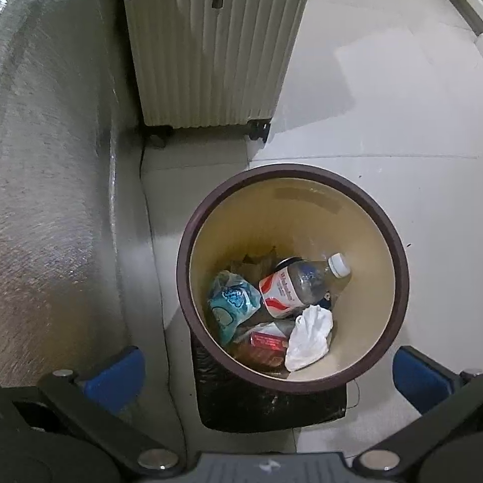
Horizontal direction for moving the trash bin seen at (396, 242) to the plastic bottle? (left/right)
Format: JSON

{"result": "left"}

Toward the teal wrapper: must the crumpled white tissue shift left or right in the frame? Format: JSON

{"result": "left"}

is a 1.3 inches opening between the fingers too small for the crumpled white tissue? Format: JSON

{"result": true}

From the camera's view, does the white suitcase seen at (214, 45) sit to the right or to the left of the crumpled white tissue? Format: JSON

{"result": "left"}

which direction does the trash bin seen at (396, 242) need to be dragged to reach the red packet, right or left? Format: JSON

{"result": "left"}

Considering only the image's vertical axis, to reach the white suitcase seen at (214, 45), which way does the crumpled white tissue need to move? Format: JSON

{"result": "up"}

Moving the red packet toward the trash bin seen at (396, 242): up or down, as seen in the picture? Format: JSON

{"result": "up"}

